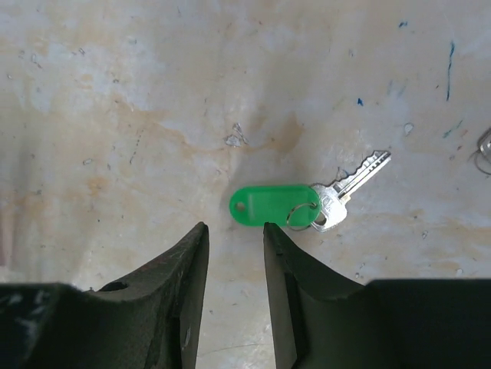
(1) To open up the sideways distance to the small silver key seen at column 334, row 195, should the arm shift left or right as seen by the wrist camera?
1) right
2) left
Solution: 2
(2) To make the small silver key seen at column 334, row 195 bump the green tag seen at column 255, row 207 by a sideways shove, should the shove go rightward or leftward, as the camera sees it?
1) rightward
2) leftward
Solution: 2
